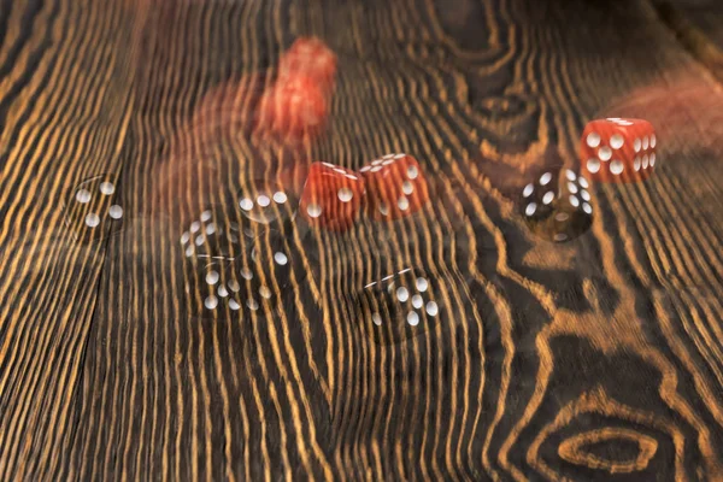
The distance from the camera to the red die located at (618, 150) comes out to 31.6 centimeters.
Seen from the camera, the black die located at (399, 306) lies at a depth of 28.8 centimeters.
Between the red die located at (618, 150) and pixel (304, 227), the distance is 8.3 centimeters.
